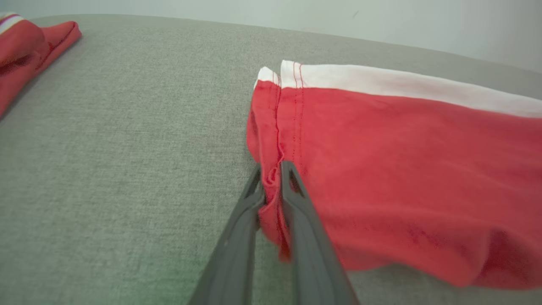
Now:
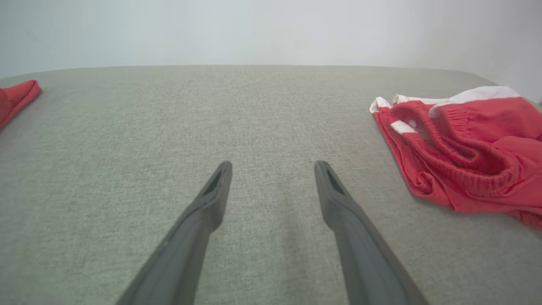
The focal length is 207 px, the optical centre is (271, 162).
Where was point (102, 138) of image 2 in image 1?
[154, 102]
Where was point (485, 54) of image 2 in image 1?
out of view
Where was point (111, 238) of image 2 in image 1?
[171, 237]
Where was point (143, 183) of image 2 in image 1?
[206, 168]
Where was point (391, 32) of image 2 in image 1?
[468, 15]
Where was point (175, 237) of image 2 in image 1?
on the gripper
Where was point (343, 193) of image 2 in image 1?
on the gripper
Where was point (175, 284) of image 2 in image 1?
on the gripper
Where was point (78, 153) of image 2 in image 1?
[127, 118]
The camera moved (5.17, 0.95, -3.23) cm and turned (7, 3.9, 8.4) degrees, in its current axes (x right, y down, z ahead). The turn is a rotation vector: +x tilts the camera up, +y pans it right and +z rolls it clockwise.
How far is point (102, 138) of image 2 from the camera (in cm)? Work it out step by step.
Match in image 1: (154, 102)
Lens distortion: too large to triangulate
Estimated depth ~ 18.7 cm
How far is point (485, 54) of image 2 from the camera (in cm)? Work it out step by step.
Match in image 1: out of view, so can't triangulate
Estimated depth ~ 65.8 cm
